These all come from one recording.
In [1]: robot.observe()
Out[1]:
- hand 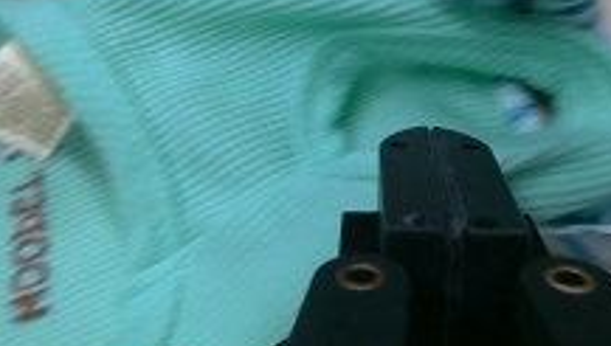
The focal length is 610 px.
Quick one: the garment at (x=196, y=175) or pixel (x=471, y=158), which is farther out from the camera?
garment at (x=196, y=175)
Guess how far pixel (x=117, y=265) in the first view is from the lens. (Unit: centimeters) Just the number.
15.9
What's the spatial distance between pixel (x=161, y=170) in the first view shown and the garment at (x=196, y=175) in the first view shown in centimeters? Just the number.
0.8
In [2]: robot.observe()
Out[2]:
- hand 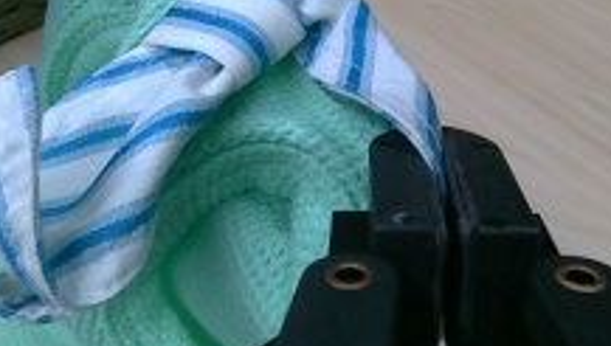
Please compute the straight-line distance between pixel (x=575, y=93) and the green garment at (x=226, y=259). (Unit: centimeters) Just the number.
22.2
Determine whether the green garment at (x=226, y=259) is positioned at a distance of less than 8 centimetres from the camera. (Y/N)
N.
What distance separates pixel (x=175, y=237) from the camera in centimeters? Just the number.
12.0
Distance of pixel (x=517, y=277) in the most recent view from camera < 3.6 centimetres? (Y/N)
N.
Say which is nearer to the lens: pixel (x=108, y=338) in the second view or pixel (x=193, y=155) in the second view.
pixel (x=193, y=155) in the second view
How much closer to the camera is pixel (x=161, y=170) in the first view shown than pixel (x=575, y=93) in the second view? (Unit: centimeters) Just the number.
12.6
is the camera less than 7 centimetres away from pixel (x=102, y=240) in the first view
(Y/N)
N.
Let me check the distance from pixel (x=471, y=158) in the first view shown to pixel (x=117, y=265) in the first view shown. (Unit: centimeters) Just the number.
10.2
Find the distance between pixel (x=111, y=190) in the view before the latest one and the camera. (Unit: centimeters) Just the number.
16.8
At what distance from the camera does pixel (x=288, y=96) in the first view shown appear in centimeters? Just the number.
15.7
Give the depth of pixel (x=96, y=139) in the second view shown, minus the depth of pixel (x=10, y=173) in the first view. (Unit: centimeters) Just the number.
-8.5
